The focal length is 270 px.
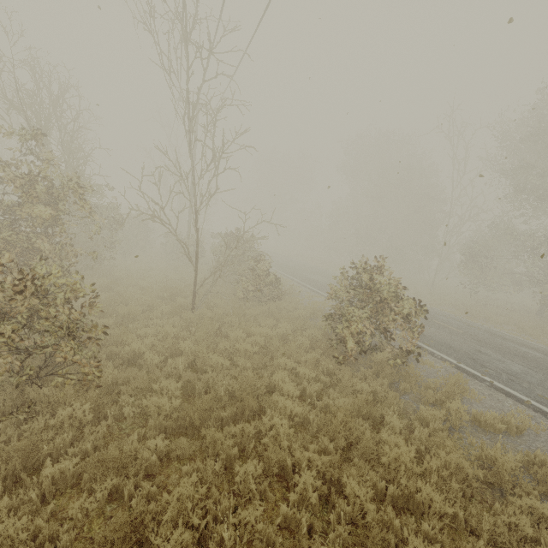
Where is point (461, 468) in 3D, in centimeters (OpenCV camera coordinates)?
(334, 346, 486)

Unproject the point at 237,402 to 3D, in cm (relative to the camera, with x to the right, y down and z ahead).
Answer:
(-71, 251, 533)

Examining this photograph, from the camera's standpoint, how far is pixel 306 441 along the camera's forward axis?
5.30 meters

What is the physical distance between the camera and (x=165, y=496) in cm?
333

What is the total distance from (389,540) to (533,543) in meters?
2.06

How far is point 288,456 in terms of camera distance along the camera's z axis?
4.50 m

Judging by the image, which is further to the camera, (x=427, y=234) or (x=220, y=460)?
(x=427, y=234)

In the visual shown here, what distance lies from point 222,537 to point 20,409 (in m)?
4.29

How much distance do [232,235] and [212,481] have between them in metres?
13.9

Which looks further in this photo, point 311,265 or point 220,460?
point 311,265

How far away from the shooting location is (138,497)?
12.0 ft

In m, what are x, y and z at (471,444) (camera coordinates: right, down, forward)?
(4.07, 3.53, 5.66)

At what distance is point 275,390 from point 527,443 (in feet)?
18.3

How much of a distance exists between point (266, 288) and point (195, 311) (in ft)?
13.1

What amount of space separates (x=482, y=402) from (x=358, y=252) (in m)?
28.1

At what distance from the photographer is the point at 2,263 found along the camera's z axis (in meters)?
4.66

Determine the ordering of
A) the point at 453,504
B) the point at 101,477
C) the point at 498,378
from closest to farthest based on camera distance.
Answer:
the point at 101,477 → the point at 453,504 → the point at 498,378

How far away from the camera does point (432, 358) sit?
9.84 metres

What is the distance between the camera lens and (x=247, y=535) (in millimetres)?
3480

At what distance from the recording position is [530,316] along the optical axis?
1858 centimetres

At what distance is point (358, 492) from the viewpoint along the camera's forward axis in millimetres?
3840

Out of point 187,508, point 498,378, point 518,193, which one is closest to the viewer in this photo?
point 187,508

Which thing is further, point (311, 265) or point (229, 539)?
point (311, 265)
